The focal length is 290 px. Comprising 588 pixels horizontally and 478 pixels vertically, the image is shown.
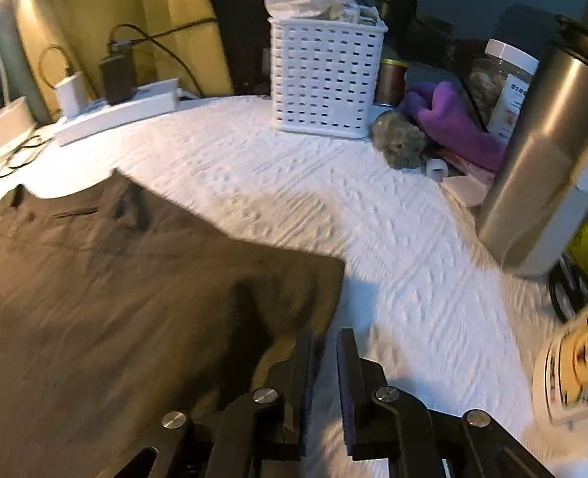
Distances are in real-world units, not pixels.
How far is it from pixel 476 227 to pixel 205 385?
8.07 inches

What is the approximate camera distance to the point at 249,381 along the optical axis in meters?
0.118

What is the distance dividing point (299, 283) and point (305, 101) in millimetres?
179

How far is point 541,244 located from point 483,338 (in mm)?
64

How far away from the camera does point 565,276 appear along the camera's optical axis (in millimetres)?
149

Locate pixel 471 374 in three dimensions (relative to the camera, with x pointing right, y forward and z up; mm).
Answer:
(94, 122, -71)

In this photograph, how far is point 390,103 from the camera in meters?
0.320

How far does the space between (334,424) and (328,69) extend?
255mm

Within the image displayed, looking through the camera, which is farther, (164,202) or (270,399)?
(164,202)

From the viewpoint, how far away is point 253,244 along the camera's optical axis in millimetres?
169

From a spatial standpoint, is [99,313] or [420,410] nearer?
[420,410]

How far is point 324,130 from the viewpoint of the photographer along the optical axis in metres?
0.264

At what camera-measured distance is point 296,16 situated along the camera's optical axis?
18.6 centimetres

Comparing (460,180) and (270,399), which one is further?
(460,180)

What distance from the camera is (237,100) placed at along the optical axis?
333mm

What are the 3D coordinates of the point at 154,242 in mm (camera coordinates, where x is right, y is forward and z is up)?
(-88, 170, -1)

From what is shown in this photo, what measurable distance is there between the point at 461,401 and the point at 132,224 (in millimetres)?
225

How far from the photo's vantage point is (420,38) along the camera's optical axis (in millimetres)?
387

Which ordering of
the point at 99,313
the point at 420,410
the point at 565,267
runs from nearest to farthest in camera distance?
the point at 420,410, the point at 99,313, the point at 565,267

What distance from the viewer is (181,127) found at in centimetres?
28.9

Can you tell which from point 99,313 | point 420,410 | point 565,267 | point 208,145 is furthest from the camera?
point 208,145

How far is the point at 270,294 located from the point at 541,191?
158 millimetres

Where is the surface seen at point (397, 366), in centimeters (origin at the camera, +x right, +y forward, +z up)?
(5.1, 12.9, -6.4)
